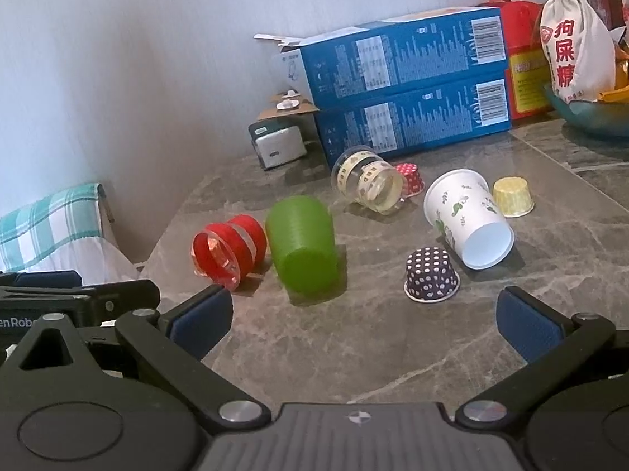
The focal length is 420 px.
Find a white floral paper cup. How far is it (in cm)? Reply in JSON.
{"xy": [458, 204], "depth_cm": 35.7}
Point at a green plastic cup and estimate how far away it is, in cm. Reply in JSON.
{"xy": [300, 222], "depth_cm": 38.8}
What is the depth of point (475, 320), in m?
0.302
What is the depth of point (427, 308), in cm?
32.8
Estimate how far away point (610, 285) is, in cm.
28.8
